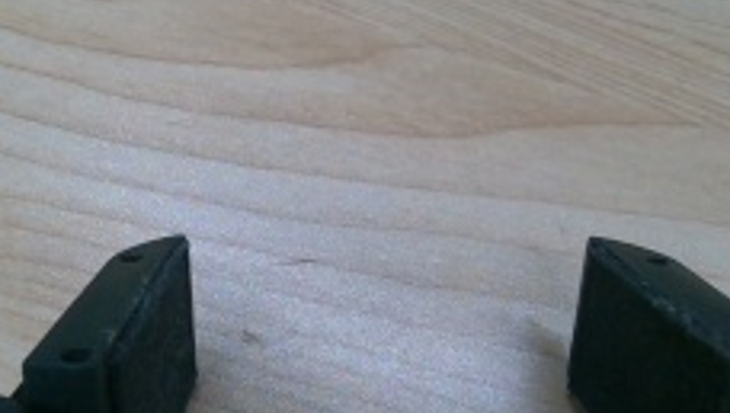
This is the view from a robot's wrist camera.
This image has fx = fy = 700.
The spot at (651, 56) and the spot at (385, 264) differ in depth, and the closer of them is the spot at (385, 264).
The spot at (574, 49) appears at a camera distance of 5.8 in.
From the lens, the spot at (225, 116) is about 5.3 in away.
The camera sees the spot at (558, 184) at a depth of 5.1 in.
